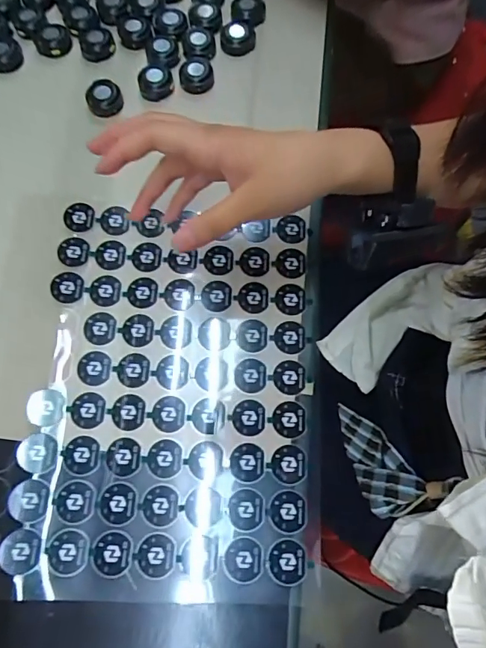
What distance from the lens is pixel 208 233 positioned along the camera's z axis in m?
0.251

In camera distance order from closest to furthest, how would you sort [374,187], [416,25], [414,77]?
[374,187] < [416,25] < [414,77]

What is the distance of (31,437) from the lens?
0.291 m

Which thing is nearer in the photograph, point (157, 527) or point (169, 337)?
point (157, 527)

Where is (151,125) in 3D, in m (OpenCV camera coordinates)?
(-0.049, -0.107, 0.239)

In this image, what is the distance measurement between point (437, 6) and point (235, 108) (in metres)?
0.292

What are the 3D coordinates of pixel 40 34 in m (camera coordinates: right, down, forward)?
(-0.179, -0.256, 0.391)

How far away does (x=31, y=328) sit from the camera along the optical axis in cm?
31.5

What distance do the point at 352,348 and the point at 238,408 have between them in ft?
0.639

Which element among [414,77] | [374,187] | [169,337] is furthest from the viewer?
[414,77]

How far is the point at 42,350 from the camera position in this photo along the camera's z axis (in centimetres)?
31.1

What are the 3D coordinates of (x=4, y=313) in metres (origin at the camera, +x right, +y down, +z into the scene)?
(-0.171, -0.007, 0.319)

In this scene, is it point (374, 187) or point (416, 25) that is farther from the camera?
point (416, 25)

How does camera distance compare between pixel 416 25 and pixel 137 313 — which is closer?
pixel 137 313

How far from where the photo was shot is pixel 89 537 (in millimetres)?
280

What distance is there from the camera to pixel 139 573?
275mm

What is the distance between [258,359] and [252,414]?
3.8cm

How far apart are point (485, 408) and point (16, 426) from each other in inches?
13.02

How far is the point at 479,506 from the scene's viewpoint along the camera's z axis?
237 mm

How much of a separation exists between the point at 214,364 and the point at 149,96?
0.236 metres

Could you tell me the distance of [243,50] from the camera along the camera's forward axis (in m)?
0.388

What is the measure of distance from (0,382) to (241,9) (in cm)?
36.7

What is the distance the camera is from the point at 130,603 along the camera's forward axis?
270mm
